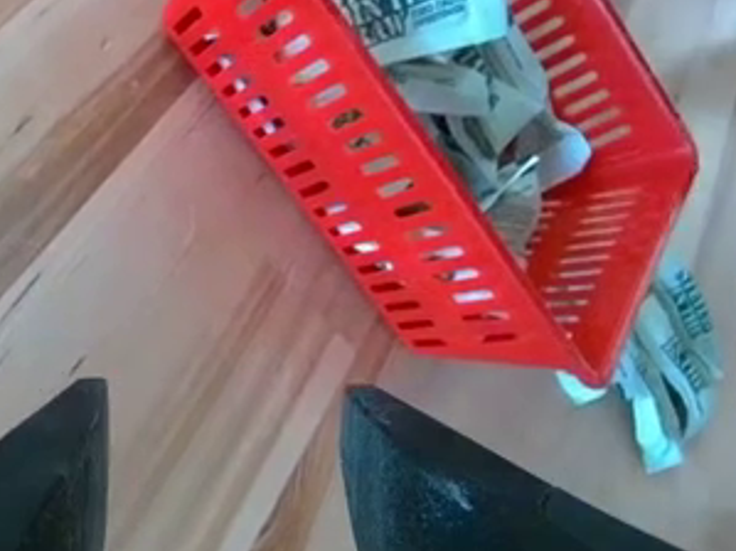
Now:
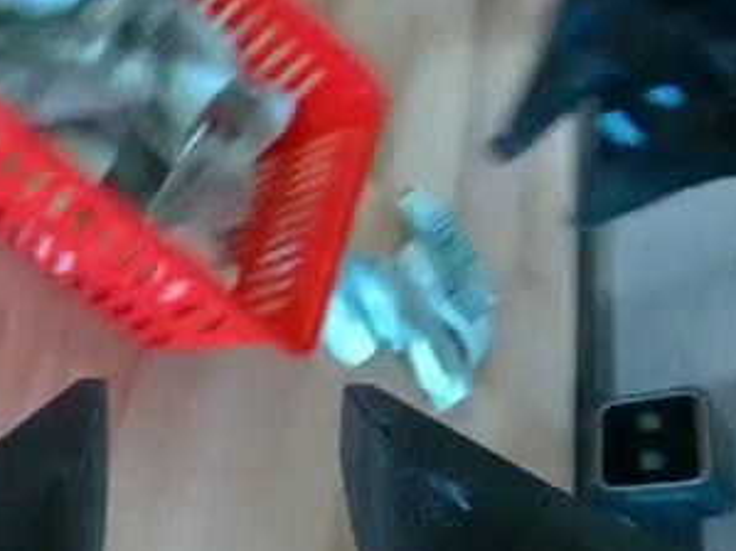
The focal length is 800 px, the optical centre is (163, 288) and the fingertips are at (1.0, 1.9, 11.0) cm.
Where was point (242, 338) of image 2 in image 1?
[536, 358]
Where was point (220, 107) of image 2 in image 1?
[526, 136]
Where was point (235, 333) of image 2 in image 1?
[528, 351]
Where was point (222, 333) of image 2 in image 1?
[512, 348]
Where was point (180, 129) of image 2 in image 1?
[494, 148]
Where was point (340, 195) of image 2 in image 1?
[639, 248]
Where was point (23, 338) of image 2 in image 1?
[295, 297]
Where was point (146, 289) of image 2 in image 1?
[441, 289]
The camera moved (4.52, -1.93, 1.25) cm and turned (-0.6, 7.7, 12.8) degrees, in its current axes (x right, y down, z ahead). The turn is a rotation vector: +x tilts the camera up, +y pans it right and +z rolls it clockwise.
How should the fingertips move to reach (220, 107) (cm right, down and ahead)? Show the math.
Same point in image 1: (526, 136)
Lens distortion: small
With the camera's turn undone = (526, 136) rotated by (0.6, -7.7, -12.8) degrees = (364, 73)
Disparity in x = 364 - 220 = 144 px
Pixels from centre = 364 - 163 = 201 px
Depth = (focal length * move right - pixels from centre * move ahead) / disparity = (800 * 4.52 - 201 * 1.25) / 144 = (3616 - 251.25) / 144 = 3364.75 / 144 = 23.4 cm
Right of the camera = (x - centre x) * depth / focal length = (220 - 163) * 23.4 / 800 = 1.7 cm
Down from the camera = (y - centre y) * depth / focal length = (107 - 288) * 23.4 / 800 = -5.3 cm
Offset = (right, down, depth) - fingertips = (1.7, -5.3, 23.4) - (1.0, 1.9, 11.0) = (0.7, -7.2, 12.4) cm
Between the fingers? no
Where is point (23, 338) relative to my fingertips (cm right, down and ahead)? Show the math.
Same point in image 1: (295, 297)
Lens distortion: small
With the camera's turn undone = (295, 297) rotated by (0.6, -7.7, -12.8) degrees = (185, 271)
Disparity in x = 185 - 23 = 162 px
Pixels from centre = 185 - 163 = 22 px
Depth = (focal length * move right - pixels from centre * move ahead) / disparity = (800 * 4.52 - 22 * 1.25) / 162 = (3616 - 27.5) / 162 = 3588.5 / 162 = 22.2 cm
Right of the camera = (x - centre x) * depth / focal length = (23 - 163) * 22.2 / 800 = -3.9 cm
Down from the camera = (y - centre y) * depth / focal length = (338 - 288) * 22.2 / 800 = 1.4 cm
Offset = (right, down, depth) - fingertips = (-3.9, 1.4, 22.2) - (1.0, 1.9, 11.0) = (-4.9, -0.5, 11.2) cm
Between the fingers? no
